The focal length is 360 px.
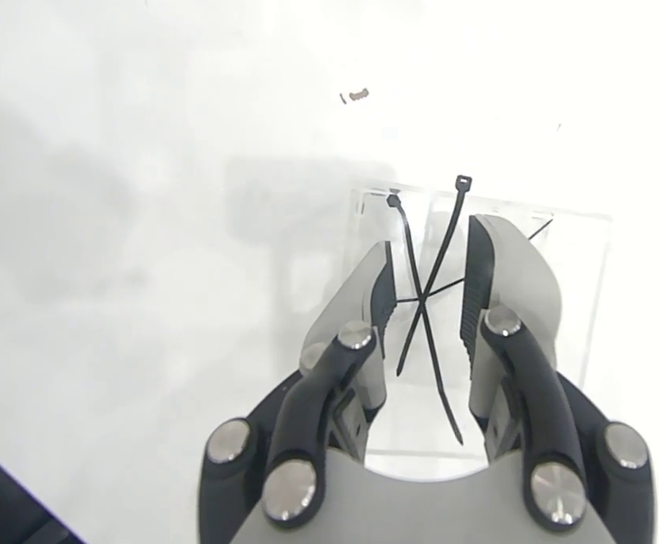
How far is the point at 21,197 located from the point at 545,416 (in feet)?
0.667

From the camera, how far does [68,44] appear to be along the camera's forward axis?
16.1 cm

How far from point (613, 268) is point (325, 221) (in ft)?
0.450

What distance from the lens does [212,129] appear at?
0.522 feet

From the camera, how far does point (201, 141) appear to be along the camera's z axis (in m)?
0.161

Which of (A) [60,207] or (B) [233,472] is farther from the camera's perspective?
(A) [60,207]

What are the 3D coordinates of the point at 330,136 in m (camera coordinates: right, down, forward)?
(0.002, -0.058, 0.151)

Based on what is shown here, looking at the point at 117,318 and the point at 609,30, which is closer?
the point at 609,30

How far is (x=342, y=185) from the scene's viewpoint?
15.4 centimetres

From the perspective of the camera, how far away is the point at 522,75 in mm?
131

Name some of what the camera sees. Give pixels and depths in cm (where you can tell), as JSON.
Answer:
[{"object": "white bench", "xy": [129, 45], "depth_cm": 15.8}, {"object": "clear tray", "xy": [588, 291]}]

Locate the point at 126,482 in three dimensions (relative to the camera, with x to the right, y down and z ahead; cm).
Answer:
(-8.4, 9.2, 19.9)

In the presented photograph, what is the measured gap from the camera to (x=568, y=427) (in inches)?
2.30

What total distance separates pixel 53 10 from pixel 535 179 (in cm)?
20.2

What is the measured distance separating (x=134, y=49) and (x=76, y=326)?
0.115 meters

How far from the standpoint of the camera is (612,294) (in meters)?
0.142

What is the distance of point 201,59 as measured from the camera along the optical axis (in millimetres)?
154

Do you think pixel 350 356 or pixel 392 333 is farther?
pixel 392 333
